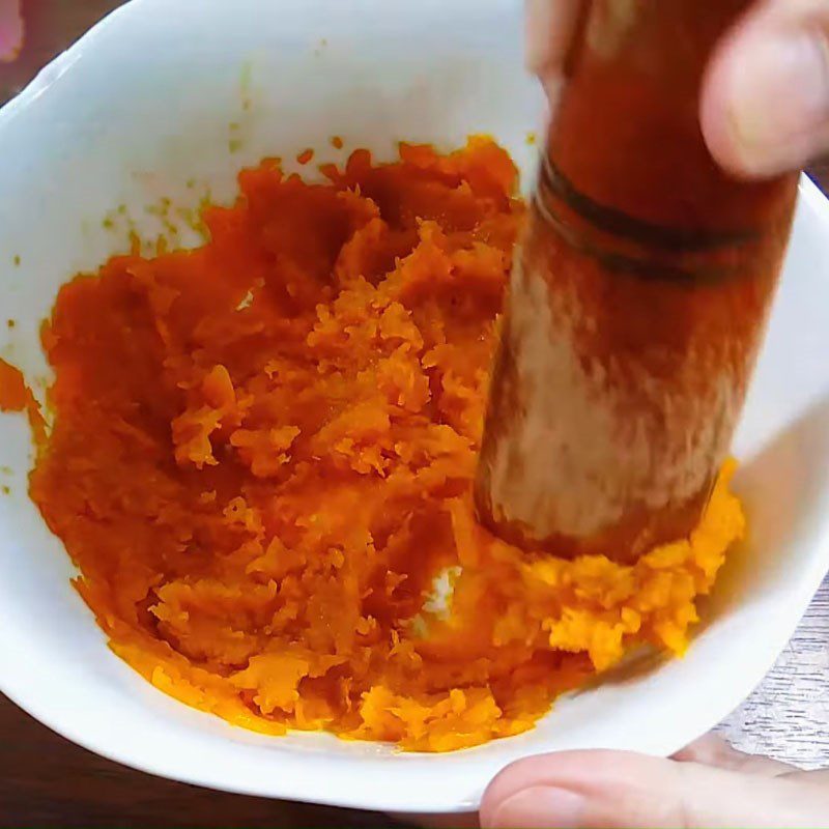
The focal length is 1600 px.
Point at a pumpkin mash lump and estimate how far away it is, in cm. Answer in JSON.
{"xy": [327, 469], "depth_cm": 25.3}
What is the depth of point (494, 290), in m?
0.264
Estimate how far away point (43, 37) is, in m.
0.294
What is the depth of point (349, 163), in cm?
26.5
